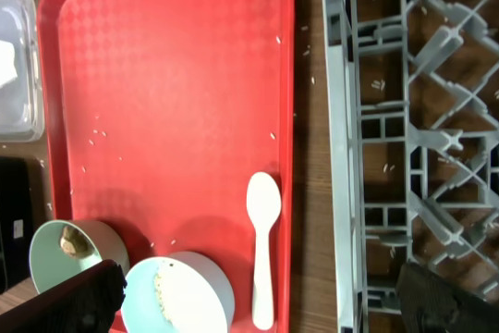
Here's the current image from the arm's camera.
1. Operator question: how far should I jog the arm left/right and up/down to center on the red tray at column 167, row 70, in millimetres? Format: JSON Positive means right and up.
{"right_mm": -94, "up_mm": 33}
2. the white spoon at column 264, row 202 less than 120 millimetres from the end effector fingertips
Format: JSON
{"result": false}
3. Measured only along the gripper's pointing direction, how far away from the fingertips is the red tray at column 167, row 70, in millimetres? Format: JSON
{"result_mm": 245}
